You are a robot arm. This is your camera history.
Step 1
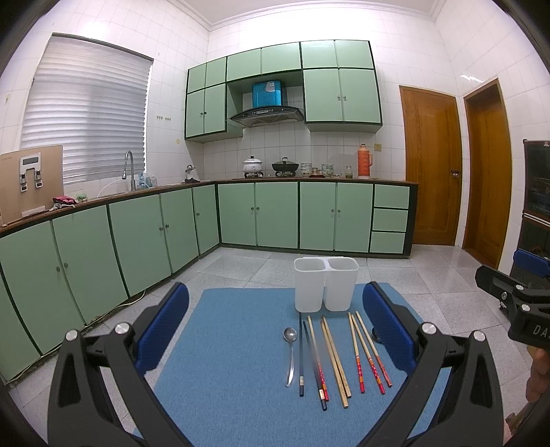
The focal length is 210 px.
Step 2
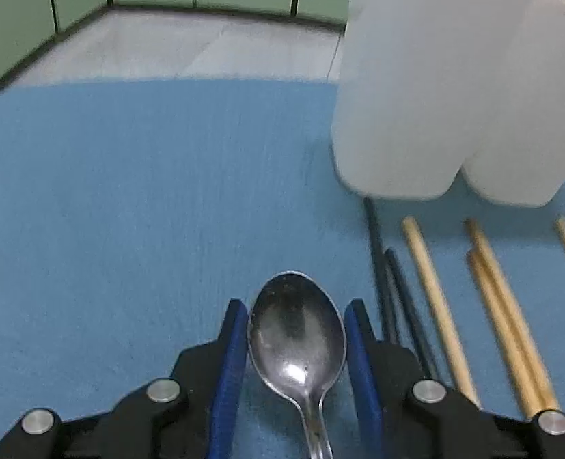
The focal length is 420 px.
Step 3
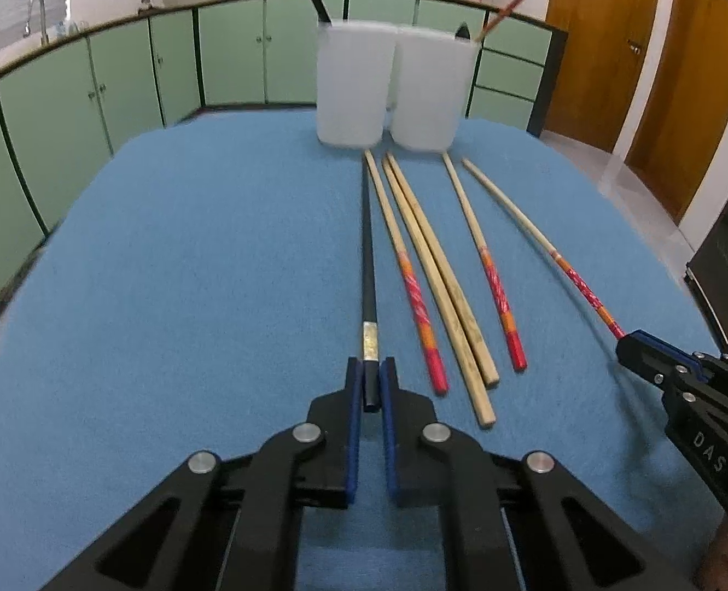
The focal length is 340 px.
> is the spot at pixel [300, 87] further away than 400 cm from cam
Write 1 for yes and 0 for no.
0
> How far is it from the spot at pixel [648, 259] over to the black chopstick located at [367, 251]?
27 cm.
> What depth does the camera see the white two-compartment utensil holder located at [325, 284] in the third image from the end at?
47 cm.
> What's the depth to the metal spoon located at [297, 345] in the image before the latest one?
12 cm.
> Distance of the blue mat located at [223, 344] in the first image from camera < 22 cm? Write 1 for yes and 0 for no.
0
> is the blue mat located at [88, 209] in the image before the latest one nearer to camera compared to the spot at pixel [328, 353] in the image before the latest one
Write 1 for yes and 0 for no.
0
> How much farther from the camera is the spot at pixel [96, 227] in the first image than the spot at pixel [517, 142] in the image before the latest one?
75 cm.
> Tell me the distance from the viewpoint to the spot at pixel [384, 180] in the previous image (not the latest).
21 cm.
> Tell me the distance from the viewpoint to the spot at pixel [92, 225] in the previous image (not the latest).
18 cm.
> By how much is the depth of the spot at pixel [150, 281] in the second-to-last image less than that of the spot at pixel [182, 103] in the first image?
205 cm.
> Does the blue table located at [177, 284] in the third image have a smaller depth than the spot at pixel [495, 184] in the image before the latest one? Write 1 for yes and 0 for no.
1
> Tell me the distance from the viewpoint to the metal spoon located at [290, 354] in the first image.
36 cm.
